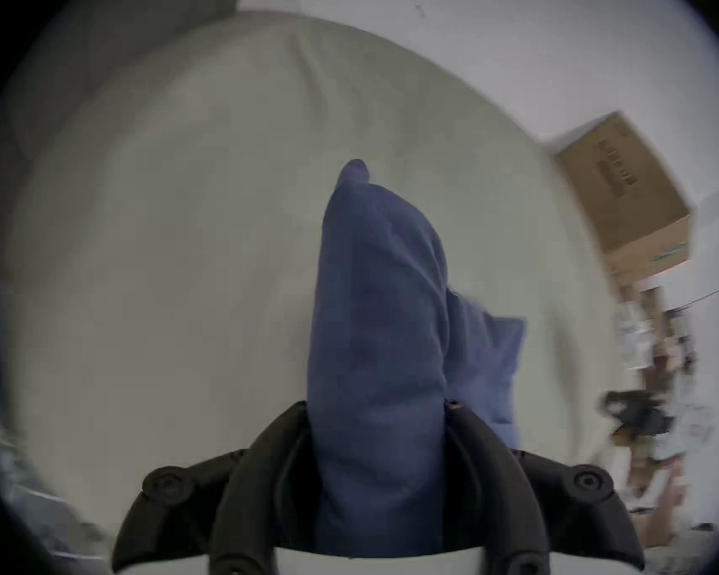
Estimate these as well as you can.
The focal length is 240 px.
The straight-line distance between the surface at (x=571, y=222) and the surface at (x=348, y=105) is 58.5 centimetres.
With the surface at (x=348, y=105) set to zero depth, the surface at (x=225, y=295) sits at -12.3 centimetres.
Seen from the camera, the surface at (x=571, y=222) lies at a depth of 43.6 centimetres.
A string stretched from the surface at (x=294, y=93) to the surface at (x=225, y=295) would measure 29.4 centimetres.
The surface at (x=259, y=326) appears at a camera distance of 15.5 centimetres.
